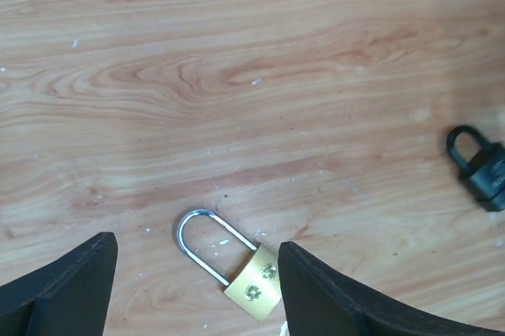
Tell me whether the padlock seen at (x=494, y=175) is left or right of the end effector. Right.
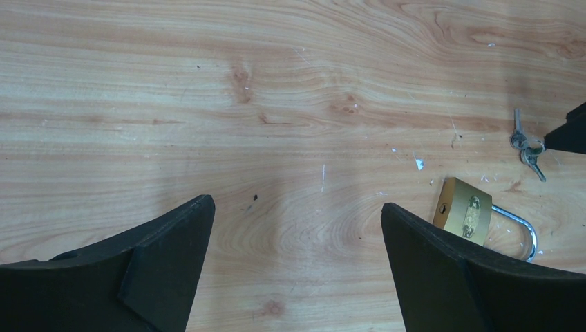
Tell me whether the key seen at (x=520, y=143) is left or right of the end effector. Right.
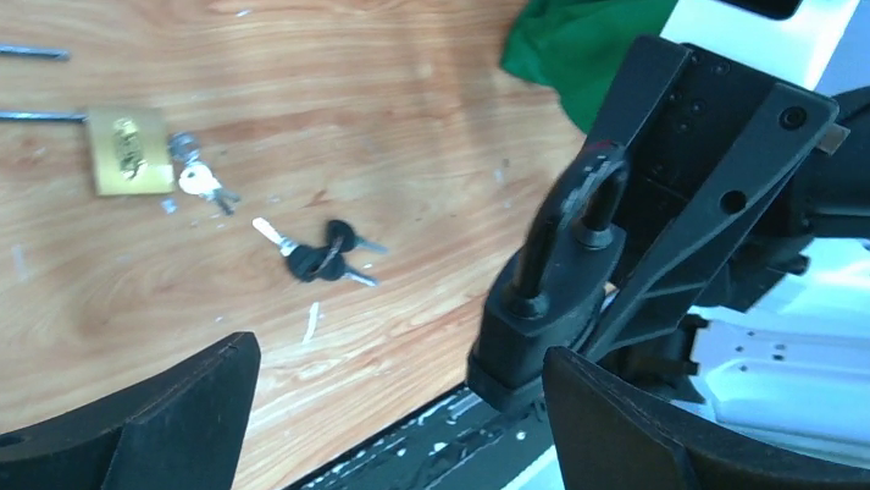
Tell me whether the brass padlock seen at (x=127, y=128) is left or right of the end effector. Left.
